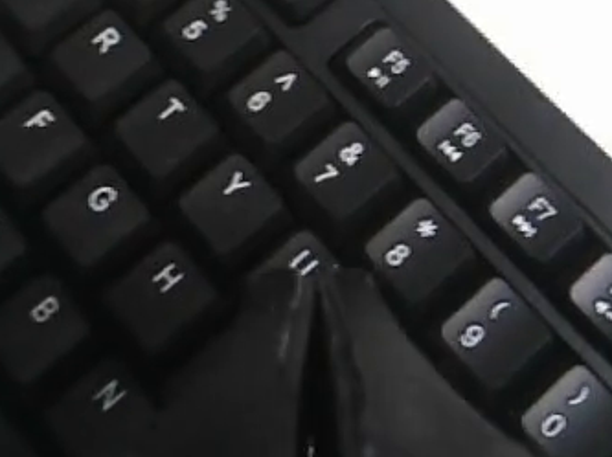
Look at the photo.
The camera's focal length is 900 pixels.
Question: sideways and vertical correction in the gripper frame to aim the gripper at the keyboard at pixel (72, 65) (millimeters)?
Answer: 43 millimeters left; 27 millimeters up.

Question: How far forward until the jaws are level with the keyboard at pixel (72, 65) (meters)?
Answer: Approximately 0.060 meters.

